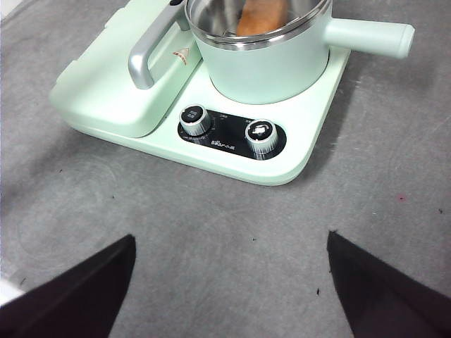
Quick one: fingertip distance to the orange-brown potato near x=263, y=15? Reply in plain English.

Around 286 mm, I'd say.

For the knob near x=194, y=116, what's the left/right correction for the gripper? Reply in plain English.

It's 42 mm left.

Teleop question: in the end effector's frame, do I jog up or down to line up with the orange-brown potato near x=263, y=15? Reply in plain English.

Move the gripper up.

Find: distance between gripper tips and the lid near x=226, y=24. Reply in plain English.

Close to 326 mm.

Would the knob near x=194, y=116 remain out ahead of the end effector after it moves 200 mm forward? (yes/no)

Yes

